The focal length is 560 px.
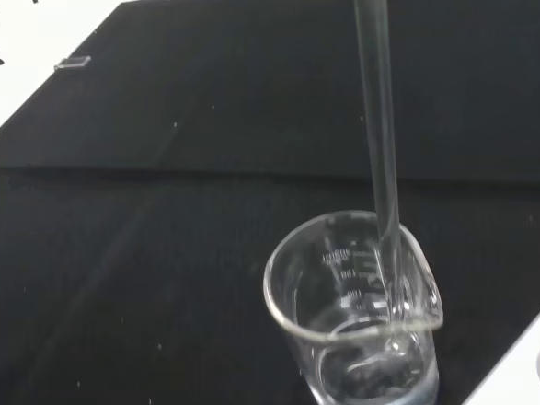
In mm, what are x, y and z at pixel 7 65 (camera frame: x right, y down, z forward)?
(-1233, -645, 2680)

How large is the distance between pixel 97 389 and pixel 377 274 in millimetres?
186

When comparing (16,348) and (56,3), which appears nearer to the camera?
(16,348)

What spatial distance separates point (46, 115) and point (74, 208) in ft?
0.586

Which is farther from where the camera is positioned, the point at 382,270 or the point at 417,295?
the point at 382,270

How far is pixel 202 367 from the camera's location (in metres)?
0.333

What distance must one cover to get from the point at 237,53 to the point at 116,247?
26.5 centimetres

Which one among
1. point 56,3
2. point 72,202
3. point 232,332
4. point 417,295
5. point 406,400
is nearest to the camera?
point 417,295

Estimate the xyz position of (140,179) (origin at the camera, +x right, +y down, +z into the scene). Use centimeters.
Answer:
(-11.1, -2.0, 48.2)

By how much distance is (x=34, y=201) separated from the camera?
1.640ft

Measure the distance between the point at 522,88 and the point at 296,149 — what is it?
0.179m

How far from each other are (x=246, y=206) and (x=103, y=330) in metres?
0.132

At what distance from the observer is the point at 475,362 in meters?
0.292

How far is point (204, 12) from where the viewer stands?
0.688m

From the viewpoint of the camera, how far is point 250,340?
338 millimetres

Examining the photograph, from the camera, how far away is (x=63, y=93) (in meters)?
0.633

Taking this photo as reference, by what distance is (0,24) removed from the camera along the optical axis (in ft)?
10.188

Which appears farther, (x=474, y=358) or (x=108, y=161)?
(x=108, y=161)

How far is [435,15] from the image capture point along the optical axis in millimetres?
540

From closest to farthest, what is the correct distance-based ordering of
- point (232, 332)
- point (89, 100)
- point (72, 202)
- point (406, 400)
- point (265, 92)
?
1. point (406, 400)
2. point (232, 332)
3. point (72, 202)
4. point (265, 92)
5. point (89, 100)

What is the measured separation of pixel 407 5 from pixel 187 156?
0.909 feet

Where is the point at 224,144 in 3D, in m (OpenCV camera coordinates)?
(-0.040, -0.051, 0.486)

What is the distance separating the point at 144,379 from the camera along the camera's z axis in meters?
0.338
